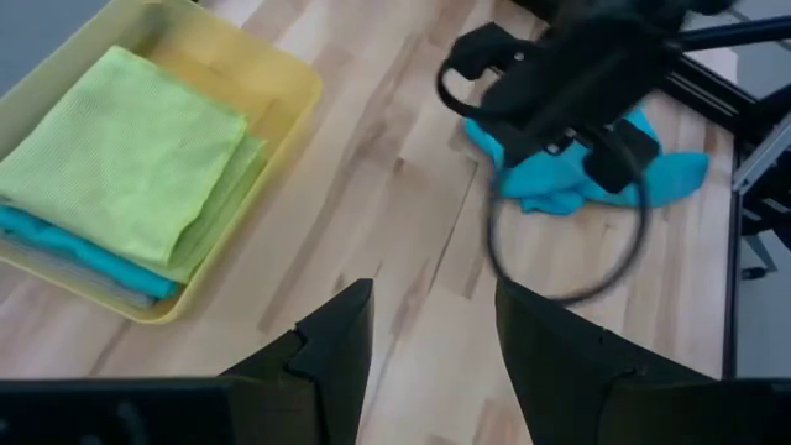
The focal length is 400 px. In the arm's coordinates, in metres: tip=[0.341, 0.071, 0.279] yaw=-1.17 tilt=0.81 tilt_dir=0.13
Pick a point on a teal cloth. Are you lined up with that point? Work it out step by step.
Teal cloth: pixel (550, 184)
Spot straight below the gripper: (326, 371)
Gap right in the picture ≈ 0.232 m
Gap up in the picture ≈ 0.201 m
Picture right, in the arm's axes = (cos(yaw), sin(yaw)) = (cos(-1.17), sin(-1.17)) = (0.390, -0.921)
Picture up, in the arm's axes = (-sin(yaw), cos(yaw)) = (0.921, 0.390)
Move = gap right × picture right + gap up × picture up = 0.232 × (0.390, -0.921) + 0.201 × (0.921, 0.390) = (0.276, -0.135) m
New position = tip + move = (0.341, 0.071) + (0.276, -0.135) = (0.617, -0.064) m
Length of the move = √(0.276² + (-0.135)²) = 0.307 m
Lined up (within 0.02 m)? 0.307 ≥ 0.02, so no
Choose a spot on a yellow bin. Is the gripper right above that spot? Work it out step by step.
Yellow bin: pixel (235, 67)
Spot straight below the gripper: (326, 371)
Gap right in the picture ≈ -0.118 m
Gap up in the picture ≈ 0.287 m
Picture right, in the arm's axes = (cos(yaw), sin(yaw)) = (cos(-1.17), sin(-1.17)) = (0.390, -0.921)
Picture up, in the arm's axes = (-sin(yaw), cos(yaw)) = (0.921, 0.390)
Move = gap right × picture right + gap up × picture up = -0.118 × (0.390, -0.921) + 0.287 × (0.921, 0.390) = (0.218, 0.221) m
New position = tip + move = (0.341, 0.071) + (0.218, 0.221) = (0.559, 0.292) m
Length of the move = √(0.218² + 0.221²) = 0.310 m
Lined up (within 0.02 m)? 0.310 ≥ 0.02, so no
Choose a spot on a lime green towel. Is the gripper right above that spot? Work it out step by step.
Lime green towel: pixel (114, 171)
Spot straight below the gripper: (326, 371)
Gap right in the picture ≈ -0.180 m
Gap up in the picture ≈ 0.137 m
Picture right, in the arm's axes = (cos(yaw), sin(yaw)) = (cos(-1.17), sin(-1.17)) = (0.390, -0.921)
Picture up, in the arm's axes = (-sin(yaw), cos(yaw)) = (0.921, 0.390)
Move = gap right × picture right + gap up × picture up = -0.180 × (0.390, -0.921) + 0.137 × (0.921, 0.390) = (0.056, 0.219) m
New position = tip + move = (0.341, 0.071) + (0.056, 0.219) = (0.397, 0.290) m
Length of the move = √(0.056² + 0.219²) = 0.226 m
Lined up (within 0.02 m)? 0.226 ≥ 0.02, so no
